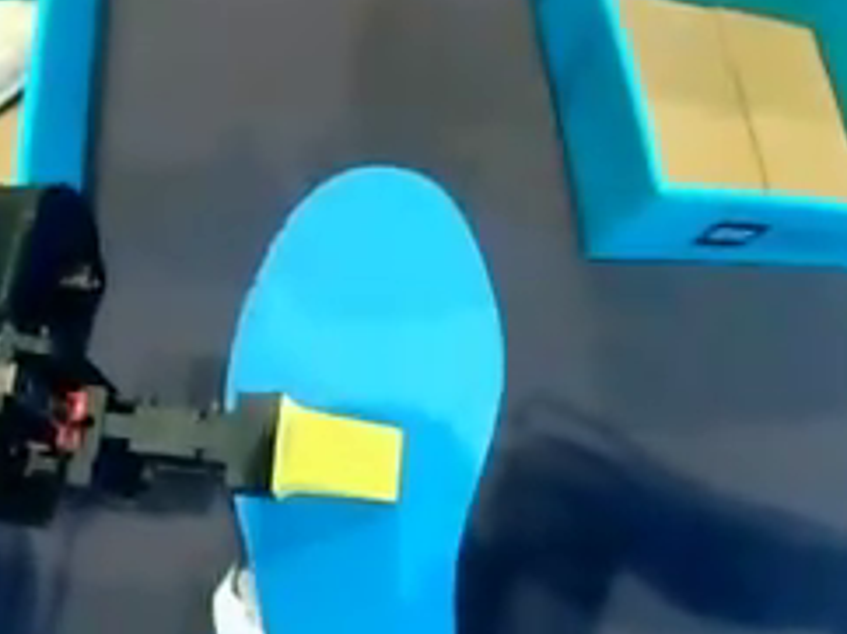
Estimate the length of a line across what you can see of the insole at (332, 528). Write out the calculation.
Physical size: about 6.8 cm
Opposite edges: (239, 528), (463, 528)
Size in the image = 463 - 239 = 224 px
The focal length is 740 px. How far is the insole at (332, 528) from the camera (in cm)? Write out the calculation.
Distance from the camera = focal length * physical size / size in the image = 740 * 6.8 / 224 = 22.5 cm
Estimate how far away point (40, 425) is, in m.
0.190
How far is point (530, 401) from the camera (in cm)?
55.9
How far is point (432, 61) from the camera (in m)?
0.592
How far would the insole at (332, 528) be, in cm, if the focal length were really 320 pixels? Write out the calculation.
Distance from the camera = focal length * physical size / size in the image = 320 * 6.8 / 224 = 9.7 cm
